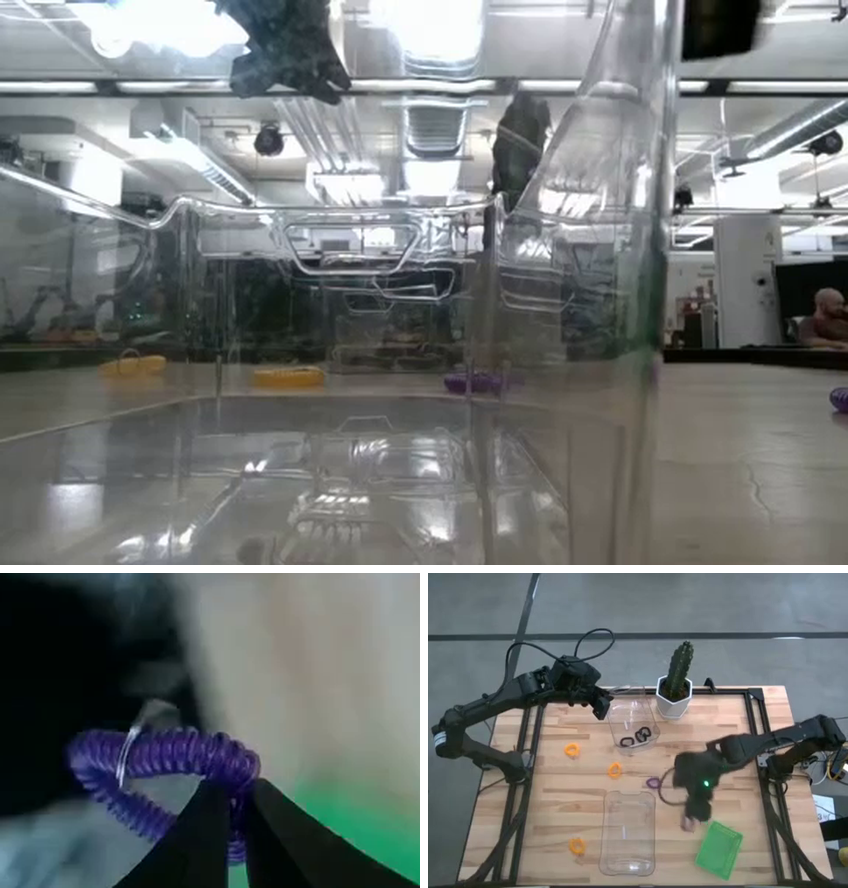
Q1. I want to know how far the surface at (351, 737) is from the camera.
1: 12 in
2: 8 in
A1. 1

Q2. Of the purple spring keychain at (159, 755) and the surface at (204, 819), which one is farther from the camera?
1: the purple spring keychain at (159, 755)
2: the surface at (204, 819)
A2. 1

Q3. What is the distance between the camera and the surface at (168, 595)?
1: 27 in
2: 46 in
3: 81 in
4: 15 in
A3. 4

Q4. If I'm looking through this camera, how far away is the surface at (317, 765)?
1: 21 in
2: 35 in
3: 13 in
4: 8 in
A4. 3

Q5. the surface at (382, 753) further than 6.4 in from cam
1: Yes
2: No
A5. 1

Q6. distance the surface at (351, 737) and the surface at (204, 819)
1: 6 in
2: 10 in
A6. 2

